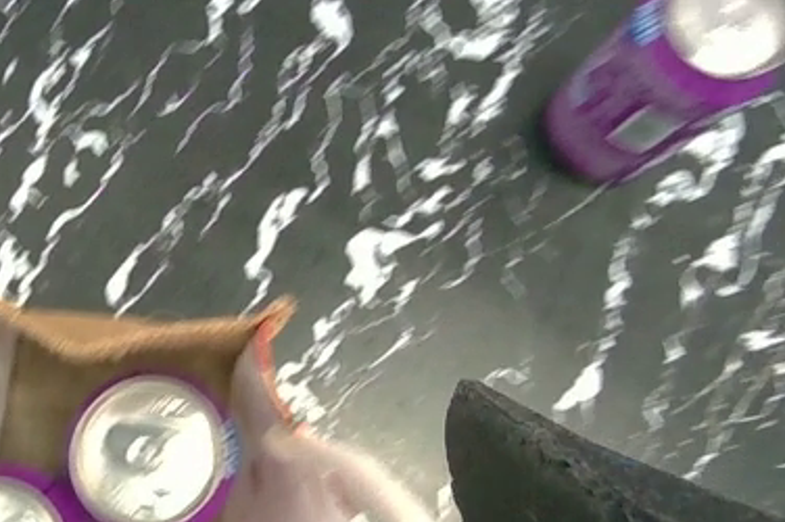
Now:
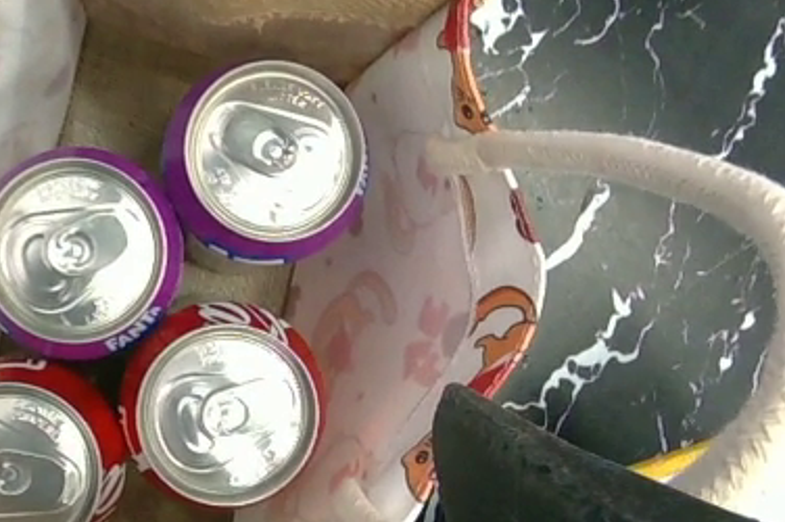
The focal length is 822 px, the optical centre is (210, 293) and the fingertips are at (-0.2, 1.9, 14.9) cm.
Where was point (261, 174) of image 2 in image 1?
[137, 475]
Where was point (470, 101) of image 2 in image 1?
[279, 410]
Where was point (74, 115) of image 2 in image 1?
[13, 411]
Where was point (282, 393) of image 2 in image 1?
out of view
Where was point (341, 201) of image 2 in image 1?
[208, 488]
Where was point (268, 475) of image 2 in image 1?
out of view
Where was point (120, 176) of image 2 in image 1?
[24, 488]
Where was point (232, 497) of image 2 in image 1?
out of view
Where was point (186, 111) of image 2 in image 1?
[74, 427]
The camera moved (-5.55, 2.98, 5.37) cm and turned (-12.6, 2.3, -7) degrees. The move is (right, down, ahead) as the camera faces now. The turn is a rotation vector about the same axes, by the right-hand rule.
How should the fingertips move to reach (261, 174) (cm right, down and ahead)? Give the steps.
Match in image 1: (137, 475)
Lens distortion: small
With the camera's turn undone = (137, 475) rotated by (12.6, -2.3, 7) degrees = (95, 280)
Shift in x = 95 - 261 = -166 px
Pixels from centre = 95 - 210 = -115 px
Depth = (focal length * move right - pixels from centre * move ahead) / shift = (822 * (-5.55) - (-115) * 5.37) / (-166) = (-4562.1 - (-617.55)) / (-166) = -3944.55 / (-166) = 23.8 cm
Right of the camera = (x - centre x) * depth / focal length = (261 - 210) * 23.8 / 822 = 1.5 cm
Down from the camera = (y - centre y) * depth / focal length = (174 - 293) * 23.8 / 822 = -3.4 cm
From the fingertips = (right, down, depth) - fingertips = (1.5, -3.4, 23.8) - (-0.2, 1.9, 14.9) = (1.7, -5.3, 8.9) cm
Between the fingers? no
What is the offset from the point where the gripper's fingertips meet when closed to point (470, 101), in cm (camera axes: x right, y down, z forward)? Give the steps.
Match in image 1: (279, 410)
Lens distortion: small
With the camera's turn undone = (279, 410) rotated by (12.6, -2.3, 7) degrees = (242, 234)
Shift in x = 242 - 470 = -228 px
Pixels from centre = 242 - 210 = 32 px
Depth = (focal length * move right - pixels from centre * move ahead) / shift = (822 * (-5.55) - 32 * 5.37) / (-228) = (-4562.1 - 171.84) / (-228) = -4733.94 / (-228) = 20.8 cm
Right of the camera = (x - centre x) * depth / focal length = (470 - 210) * 20.8 / 822 = 6.6 cm
Down from the camera = (y - centre y) * depth / focal length = (101 - 293) * 20.8 / 822 = -4.9 cm
From the fingertips = (right, down, depth) - fingertips = (6.6, -4.9, 20.8) - (-0.2, 1.9, 14.9) = (6.8, -6.8, 5.9) cm
Between the fingers? no
